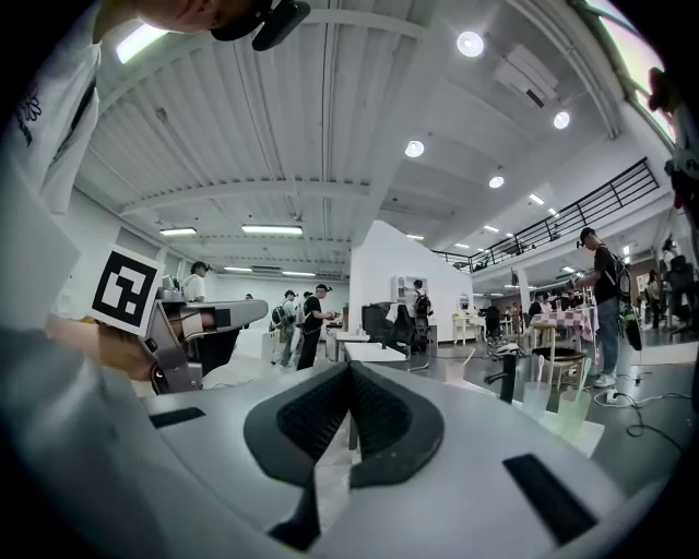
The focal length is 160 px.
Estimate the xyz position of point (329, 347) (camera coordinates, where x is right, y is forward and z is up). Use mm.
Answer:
(-452, 3223, -1350)

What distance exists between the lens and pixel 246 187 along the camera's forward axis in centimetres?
196.6

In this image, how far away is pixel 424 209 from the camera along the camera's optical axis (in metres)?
7.134

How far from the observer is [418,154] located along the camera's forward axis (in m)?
3.498

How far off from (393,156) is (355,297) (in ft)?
8.153

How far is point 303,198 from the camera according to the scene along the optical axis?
7.980 ft

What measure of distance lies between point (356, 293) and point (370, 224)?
136.8cm

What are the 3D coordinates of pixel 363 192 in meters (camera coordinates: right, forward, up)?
(0.161, 2.104, 1.225)

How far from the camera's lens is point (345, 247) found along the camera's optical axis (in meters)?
3.905

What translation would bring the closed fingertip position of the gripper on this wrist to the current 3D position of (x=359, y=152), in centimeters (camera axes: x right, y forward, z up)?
(10.5, 151.7, 155.4)

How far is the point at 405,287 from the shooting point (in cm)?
412.2

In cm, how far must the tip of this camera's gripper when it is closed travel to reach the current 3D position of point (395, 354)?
133.8

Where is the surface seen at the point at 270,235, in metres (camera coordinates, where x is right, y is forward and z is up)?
(-1.915, 3.595, 1.099)

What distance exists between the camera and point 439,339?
160.83 inches

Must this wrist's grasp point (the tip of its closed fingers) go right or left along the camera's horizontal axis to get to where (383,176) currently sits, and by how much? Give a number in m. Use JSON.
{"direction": "right", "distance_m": 0.385}

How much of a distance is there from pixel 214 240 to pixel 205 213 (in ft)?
4.184

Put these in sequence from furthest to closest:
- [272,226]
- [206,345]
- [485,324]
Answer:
1. [485,324]
2. [272,226]
3. [206,345]

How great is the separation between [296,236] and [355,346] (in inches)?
119.04

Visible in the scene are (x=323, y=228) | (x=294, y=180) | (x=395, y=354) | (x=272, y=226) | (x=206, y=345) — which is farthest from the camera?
(x=323, y=228)

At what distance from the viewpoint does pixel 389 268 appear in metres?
4.279

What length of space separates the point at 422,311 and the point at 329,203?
2.779 metres

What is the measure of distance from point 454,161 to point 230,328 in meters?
7.060

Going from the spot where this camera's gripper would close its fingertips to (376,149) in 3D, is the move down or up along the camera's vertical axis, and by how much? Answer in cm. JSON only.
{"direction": "up", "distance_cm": 148.8}

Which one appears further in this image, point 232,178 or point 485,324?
point 485,324

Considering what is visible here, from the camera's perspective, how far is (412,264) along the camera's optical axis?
14.521 feet

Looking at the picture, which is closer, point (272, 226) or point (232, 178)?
point (232, 178)

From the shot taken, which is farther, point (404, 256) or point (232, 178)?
point (404, 256)
